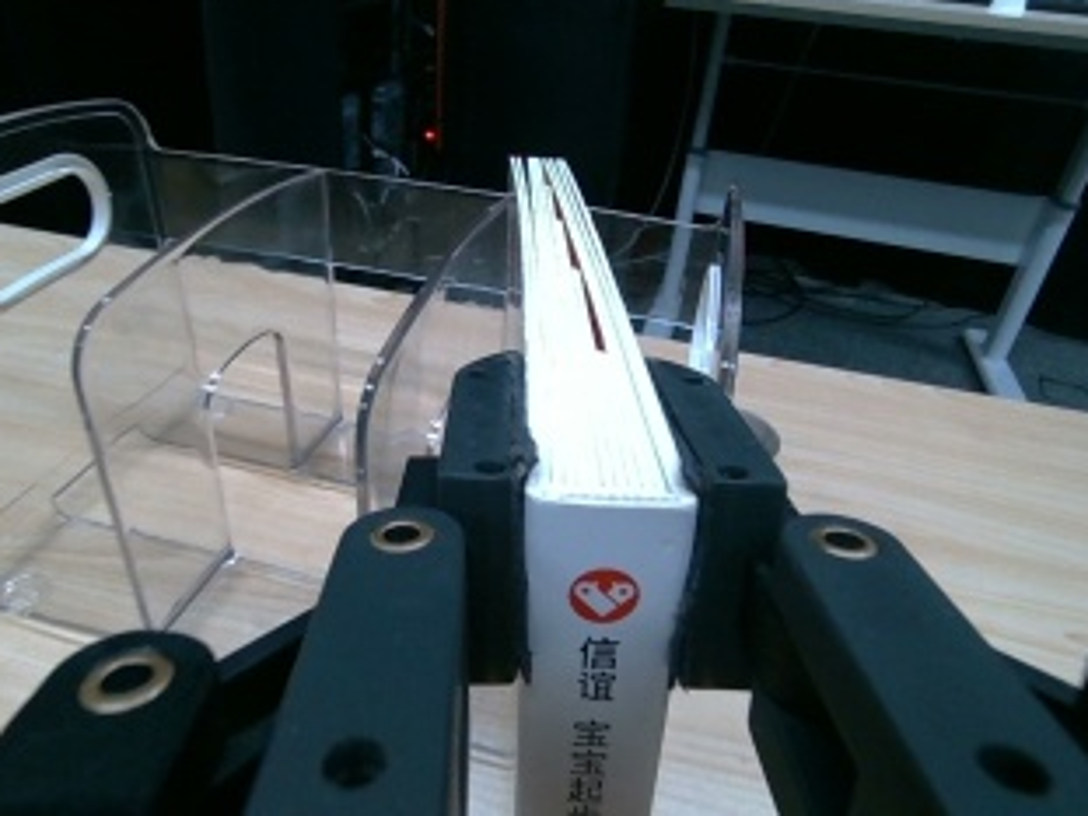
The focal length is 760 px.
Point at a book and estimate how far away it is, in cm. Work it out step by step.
Position in the image: (606, 499)
Opposite edges: (526, 487), (683, 485)
Apparent size = √((683 − 526)² + (487 − 485)²) = 157 px
Real size ≈ 1.6 cm
Distance from the camera = focal length × real size ÷ apparent size = 760 × 1.6 ÷ 157 = 7.7 cm
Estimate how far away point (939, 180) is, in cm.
161.7
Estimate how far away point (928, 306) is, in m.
1.944
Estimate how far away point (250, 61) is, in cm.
151.9
